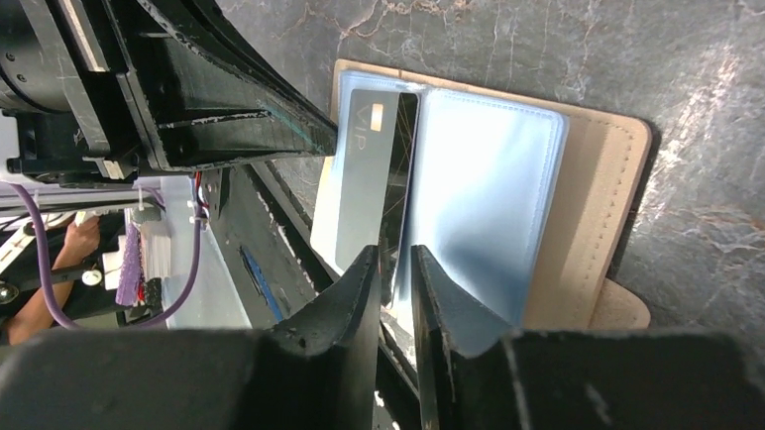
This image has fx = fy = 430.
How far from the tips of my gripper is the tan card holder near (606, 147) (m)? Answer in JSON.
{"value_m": 0.075}
